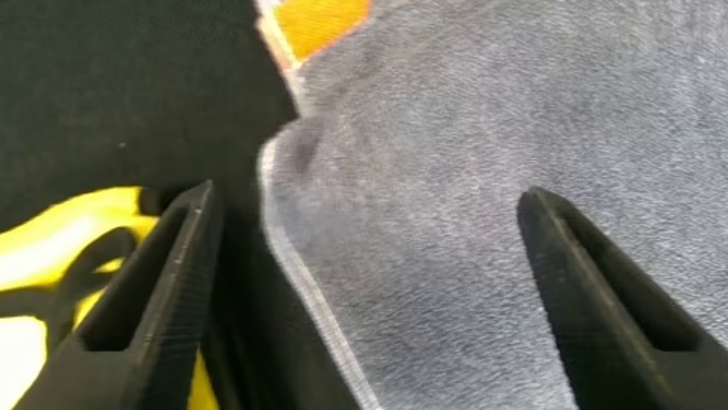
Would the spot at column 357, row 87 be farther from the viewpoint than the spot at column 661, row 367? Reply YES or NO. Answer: YES
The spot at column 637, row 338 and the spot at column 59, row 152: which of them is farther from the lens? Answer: The spot at column 59, row 152
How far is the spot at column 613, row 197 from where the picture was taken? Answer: 7.1 inches
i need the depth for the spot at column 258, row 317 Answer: 7.8 inches
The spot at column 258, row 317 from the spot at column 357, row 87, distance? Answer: 4.0 inches
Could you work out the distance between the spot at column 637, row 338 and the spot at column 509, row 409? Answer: 4.8 inches
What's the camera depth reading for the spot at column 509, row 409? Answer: 7.4 inches
